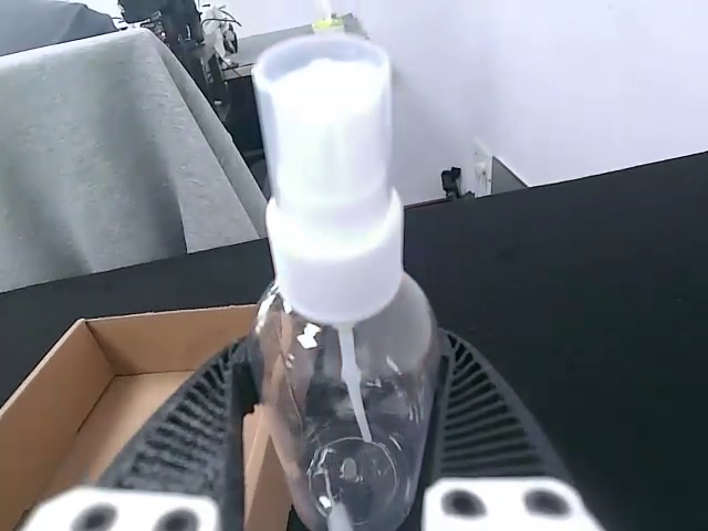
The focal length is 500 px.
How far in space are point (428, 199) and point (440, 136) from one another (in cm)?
18.7

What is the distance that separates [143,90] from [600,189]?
16.04 inches

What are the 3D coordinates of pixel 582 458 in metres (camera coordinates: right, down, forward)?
(0.110, 0.093, 0.236)

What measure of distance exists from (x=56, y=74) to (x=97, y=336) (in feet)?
0.847

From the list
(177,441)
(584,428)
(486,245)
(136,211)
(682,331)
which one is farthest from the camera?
(136,211)

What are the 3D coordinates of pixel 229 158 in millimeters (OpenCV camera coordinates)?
(-119, -101, 509)

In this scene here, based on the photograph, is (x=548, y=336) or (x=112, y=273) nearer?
(x=548, y=336)

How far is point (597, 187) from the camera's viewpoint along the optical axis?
413mm

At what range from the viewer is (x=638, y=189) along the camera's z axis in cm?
39.8

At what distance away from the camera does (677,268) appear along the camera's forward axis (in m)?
0.321

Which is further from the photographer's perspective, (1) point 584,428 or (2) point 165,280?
(2) point 165,280

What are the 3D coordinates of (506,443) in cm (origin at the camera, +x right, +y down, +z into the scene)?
(2.8, 3.3, 9.0)

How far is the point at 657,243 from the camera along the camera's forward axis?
1.126ft

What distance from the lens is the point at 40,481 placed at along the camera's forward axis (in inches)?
10.87

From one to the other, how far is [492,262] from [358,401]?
27.5cm

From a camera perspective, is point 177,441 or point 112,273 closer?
point 177,441

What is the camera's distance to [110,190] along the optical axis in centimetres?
50.9

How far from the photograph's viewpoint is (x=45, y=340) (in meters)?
0.398

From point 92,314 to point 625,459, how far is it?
0.384 metres

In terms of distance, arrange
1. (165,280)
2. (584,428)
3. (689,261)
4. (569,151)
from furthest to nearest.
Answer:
1. (569,151)
2. (165,280)
3. (689,261)
4. (584,428)

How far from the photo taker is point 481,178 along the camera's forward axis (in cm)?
125.6

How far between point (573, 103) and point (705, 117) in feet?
0.875

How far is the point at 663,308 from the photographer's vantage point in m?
0.298
